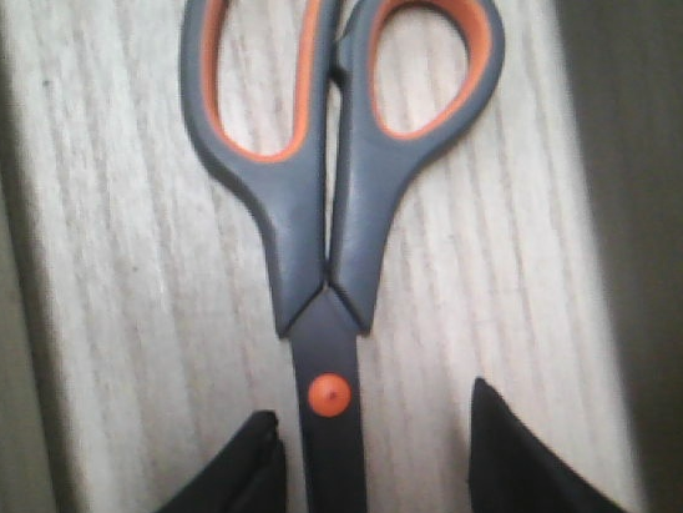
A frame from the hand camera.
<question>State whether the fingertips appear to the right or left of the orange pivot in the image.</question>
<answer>right</answer>
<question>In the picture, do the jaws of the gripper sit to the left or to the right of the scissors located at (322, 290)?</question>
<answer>right</answer>
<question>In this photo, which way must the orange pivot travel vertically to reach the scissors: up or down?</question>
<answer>up</answer>
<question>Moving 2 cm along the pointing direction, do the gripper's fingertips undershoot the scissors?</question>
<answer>Yep.</answer>
